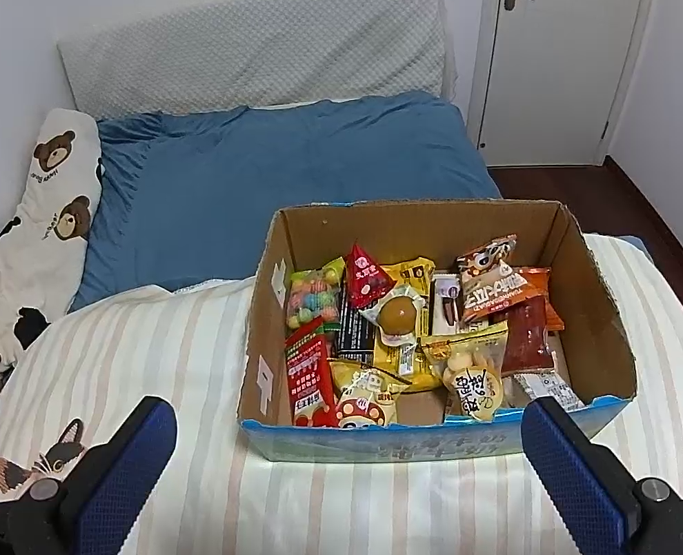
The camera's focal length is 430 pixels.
- farther from camera: the white headboard cushion at (261, 49) than the spot at (319, 492)?
- Yes.
- Range to the yellow packet at (399, 356)? Round it. Reply in plain English.
- It's about 42 cm away.
- camera to the bear-print pillow at (27, 263) distance pls
Round it. Reply in plain English.
- The camera is 93 cm from the bear-print pillow at (27, 263).
- Measure the straight-line distance from the red packet at (310, 380) to the yellow packet at (399, 356). Round it. Reply in plain English.
- That's roughly 9 cm.
- Is the blue sheet at (289, 166) at less than 80 cm from the camera?
- No.
- Now determine: the spot at (308, 167) or the orange-brown packet at (527, 335), which is farther from the camera? Reply in plain English.
- The spot at (308, 167) is further.
